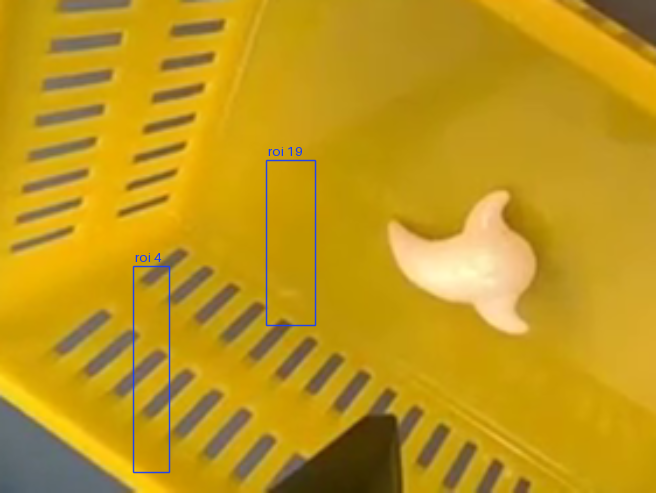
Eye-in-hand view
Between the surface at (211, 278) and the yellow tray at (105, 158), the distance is 4 cm.
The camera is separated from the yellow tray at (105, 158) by 17 cm.
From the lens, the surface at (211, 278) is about 20 cm away.
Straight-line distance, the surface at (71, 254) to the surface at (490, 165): 8 cm.
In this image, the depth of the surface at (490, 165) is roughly 17 cm.
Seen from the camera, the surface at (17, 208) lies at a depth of 16 cm.
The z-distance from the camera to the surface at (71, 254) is 18 cm.
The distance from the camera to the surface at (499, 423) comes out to 18 cm.
